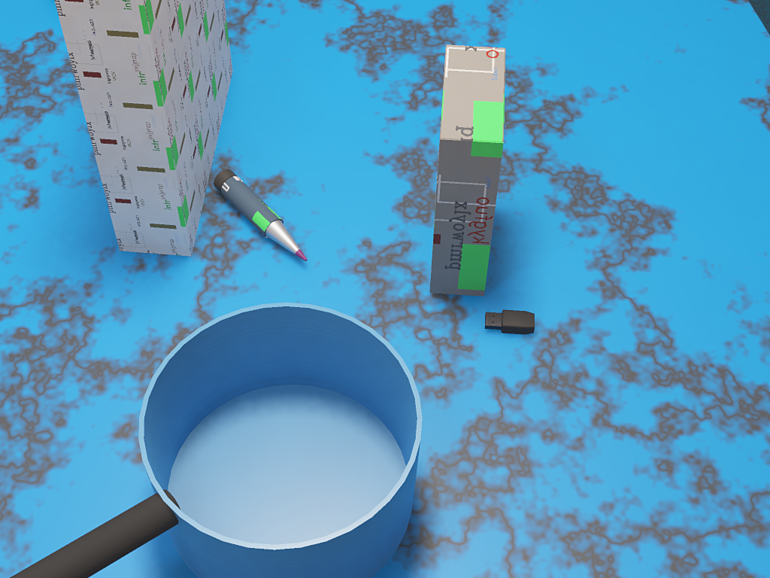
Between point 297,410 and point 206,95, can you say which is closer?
point 297,410

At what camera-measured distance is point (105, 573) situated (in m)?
0.80

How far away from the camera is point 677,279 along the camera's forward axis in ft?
3.09

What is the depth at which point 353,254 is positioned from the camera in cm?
95.1

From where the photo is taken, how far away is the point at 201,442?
2.793 ft

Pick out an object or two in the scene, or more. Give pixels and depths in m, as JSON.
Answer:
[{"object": "box", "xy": [468, 168], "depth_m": 0.816}, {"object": "pot", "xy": [270, 452], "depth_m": 0.847}]

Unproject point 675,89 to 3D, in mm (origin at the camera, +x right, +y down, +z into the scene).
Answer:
(243, -167, 1057)

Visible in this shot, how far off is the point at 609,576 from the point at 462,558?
94 mm

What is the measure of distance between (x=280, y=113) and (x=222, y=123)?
4.7cm

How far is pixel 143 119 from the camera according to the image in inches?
32.67

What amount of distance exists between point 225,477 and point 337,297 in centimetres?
16.5

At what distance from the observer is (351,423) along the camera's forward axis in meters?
0.86

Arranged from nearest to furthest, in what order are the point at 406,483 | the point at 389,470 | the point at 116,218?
the point at 406,483 < the point at 389,470 < the point at 116,218

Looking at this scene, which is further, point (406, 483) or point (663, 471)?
point (663, 471)

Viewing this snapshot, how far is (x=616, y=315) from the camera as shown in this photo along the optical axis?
0.92m

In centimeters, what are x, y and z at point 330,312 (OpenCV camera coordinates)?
(-3.5, 1.5, 80.4)

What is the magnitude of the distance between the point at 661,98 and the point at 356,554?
0.50 meters

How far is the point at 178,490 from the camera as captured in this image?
83.0 centimetres
